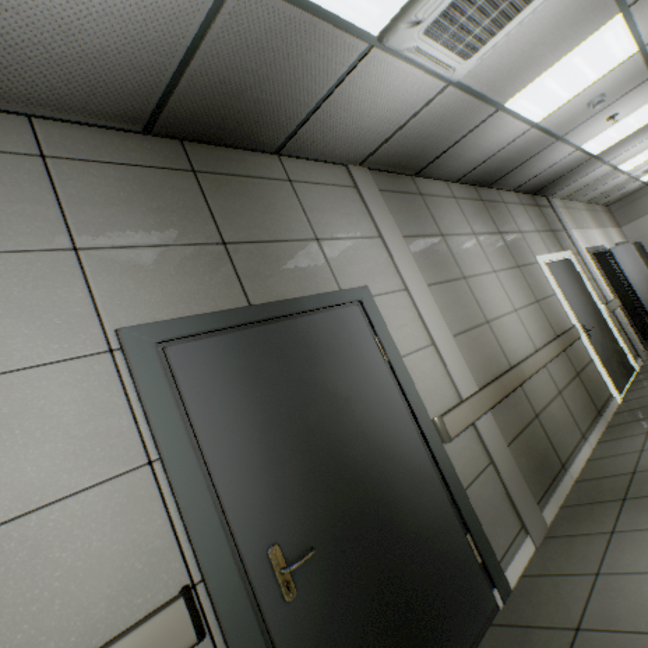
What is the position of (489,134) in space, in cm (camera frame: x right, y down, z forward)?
(163, -189, 451)

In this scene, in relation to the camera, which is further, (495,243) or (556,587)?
(495,243)

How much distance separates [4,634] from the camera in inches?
50.6

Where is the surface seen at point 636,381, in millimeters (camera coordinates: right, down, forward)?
(4520, 838, 6753)

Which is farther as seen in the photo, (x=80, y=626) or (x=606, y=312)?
(x=606, y=312)

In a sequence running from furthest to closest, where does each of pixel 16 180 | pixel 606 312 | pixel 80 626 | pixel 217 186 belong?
pixel 606 312, pixel 217 186, pixel 16 180, pixel 80 626

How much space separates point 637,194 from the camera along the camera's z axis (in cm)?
1249

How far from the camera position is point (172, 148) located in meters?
2.55

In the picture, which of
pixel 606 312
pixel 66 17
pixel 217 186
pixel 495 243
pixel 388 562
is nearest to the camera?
pixel 66 17

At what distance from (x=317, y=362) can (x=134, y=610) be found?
146cm

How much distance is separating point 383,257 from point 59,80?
2.44m

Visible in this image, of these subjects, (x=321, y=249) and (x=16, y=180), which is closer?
(x=16, y=180)

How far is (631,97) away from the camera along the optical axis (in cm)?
526

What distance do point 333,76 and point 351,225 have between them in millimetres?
1115

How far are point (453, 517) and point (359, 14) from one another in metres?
2.93

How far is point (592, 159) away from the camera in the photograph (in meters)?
7.23

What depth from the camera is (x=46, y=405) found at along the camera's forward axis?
5.23ft

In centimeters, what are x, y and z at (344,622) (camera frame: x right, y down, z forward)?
(8, 135, 204)

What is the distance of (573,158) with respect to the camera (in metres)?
6.66

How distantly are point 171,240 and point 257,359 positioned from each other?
761mm

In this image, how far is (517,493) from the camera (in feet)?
11.3

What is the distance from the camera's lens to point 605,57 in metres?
4.02

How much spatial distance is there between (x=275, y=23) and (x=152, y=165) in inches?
37.5
